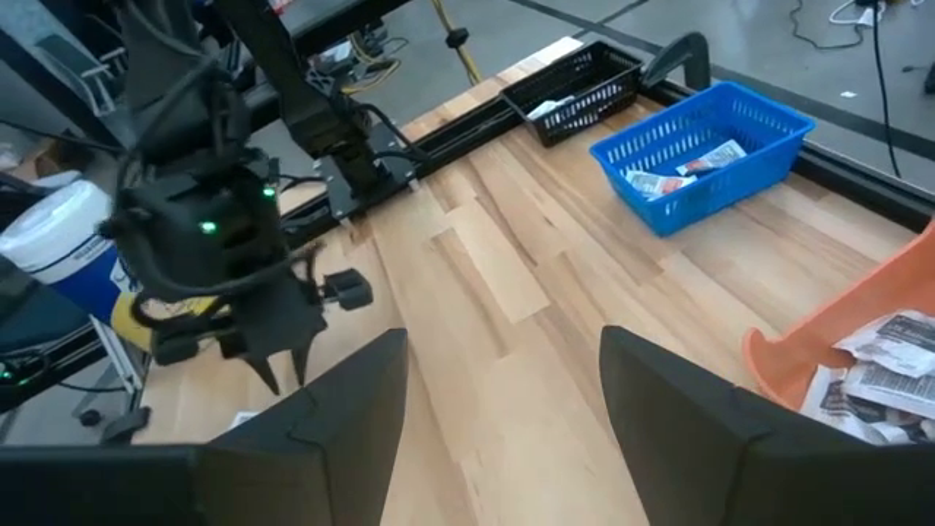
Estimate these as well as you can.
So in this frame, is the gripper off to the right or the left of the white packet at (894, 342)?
left

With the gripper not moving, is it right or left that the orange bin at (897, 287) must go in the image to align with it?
left

